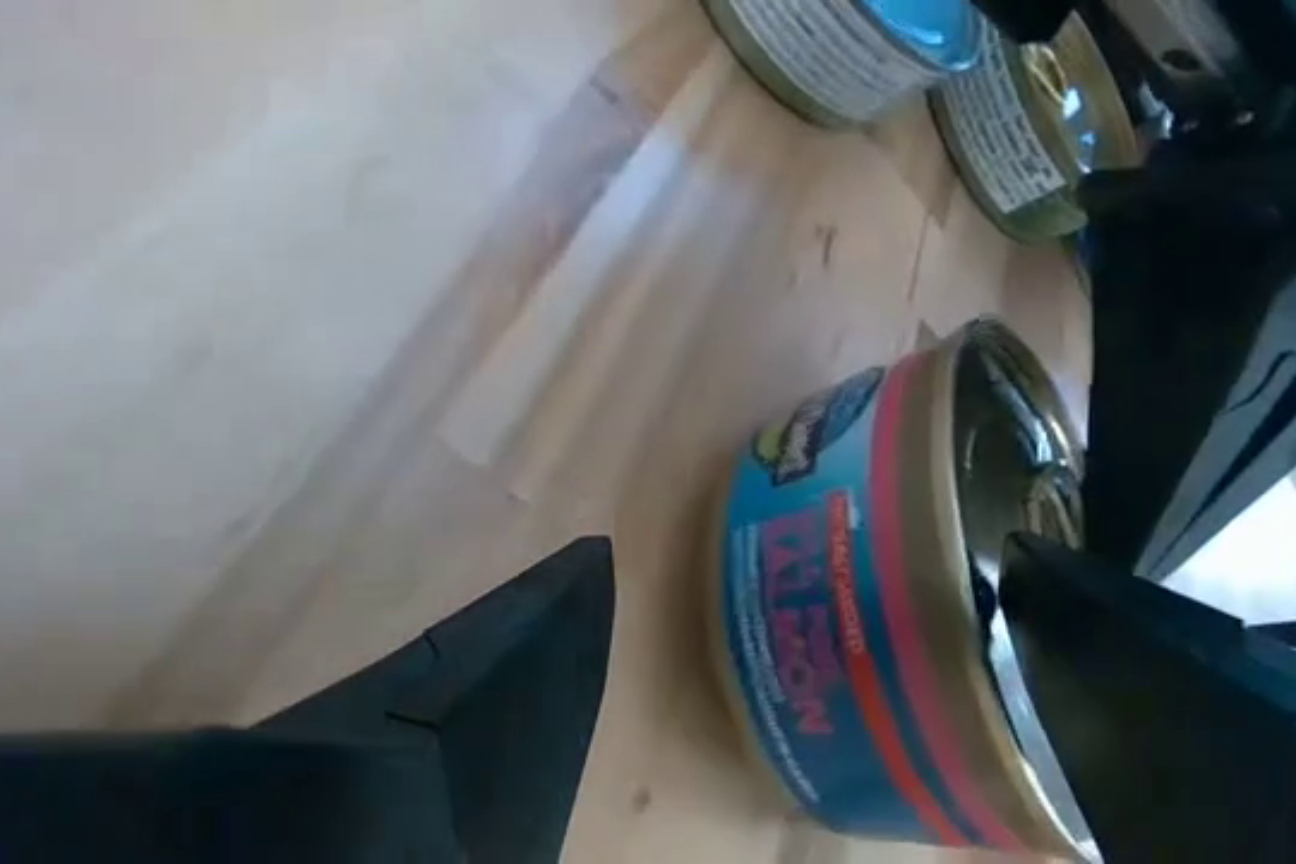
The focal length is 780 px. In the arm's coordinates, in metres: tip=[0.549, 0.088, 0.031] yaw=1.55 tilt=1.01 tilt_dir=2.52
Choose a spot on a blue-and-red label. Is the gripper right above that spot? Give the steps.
Blue-and-red label: pixel (838, 634)
Spot straight below the gripper: (776, 576)
Gap right in the image ≈ 0.006 m
Gap up in the image ≈ -0.009 m
Image right, in the arm's axes = (cos(yaw), sin(yaw)) = (cos(1.55), sin(1.55)) = (0.021, 1.000)
Image up, in the arm's axes = (-sin(yaw), cos(yaw)) = (-1.000, 0.021)
Move = gap right · image right + gap up · image up = 0.006 · (0.021, 1.000) + (-0.009) · (-1.000, 0.021) = (0.009, 0.006) m
New position = tip + move = (0.549, 0.088) + (0.009, 0.006) = (0.558, 0.094) m
Distance to move = √(0.009² + 0.006²) = 0.011 m
Lined up (within 0.02 m)? 0.011 < 0.02, so yes
